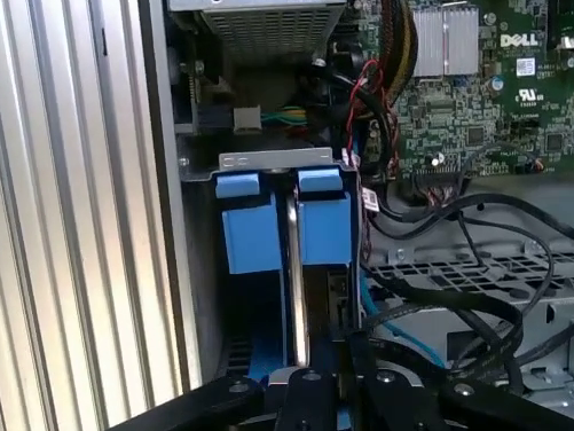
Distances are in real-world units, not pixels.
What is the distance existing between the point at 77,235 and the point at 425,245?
257mm

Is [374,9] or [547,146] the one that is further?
[547,146]

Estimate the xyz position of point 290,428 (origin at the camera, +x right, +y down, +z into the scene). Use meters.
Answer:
(0.001, 0.038, 0.082)

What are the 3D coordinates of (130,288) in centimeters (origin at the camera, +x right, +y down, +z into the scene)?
(-11.6, 5.4, 34.0)

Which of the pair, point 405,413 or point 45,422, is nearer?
point 405,413

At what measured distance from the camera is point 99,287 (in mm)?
339

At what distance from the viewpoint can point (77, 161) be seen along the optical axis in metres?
0.323

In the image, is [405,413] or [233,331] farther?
[233,331]

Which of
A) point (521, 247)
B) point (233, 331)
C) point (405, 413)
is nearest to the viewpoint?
point (405, 413)

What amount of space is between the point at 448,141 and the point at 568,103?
0.091 meters

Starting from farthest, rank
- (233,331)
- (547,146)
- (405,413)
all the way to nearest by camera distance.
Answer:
(547,146) > (233,331) > (405,413)

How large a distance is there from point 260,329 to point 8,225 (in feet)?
0.650

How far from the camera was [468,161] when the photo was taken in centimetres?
31.1

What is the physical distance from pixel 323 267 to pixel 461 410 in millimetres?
103

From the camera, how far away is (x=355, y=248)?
0.187 metres

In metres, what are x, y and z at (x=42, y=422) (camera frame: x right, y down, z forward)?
(-0.188, 0.159, 0.354)

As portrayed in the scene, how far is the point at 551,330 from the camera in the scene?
254 millimetres

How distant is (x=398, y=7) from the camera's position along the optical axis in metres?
0.231

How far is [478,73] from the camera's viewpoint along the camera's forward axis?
1.003 ft

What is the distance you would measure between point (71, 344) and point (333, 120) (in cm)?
25.7

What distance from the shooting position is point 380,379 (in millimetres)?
102

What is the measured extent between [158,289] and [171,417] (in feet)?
0.860

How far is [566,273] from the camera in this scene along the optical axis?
11.32 inches
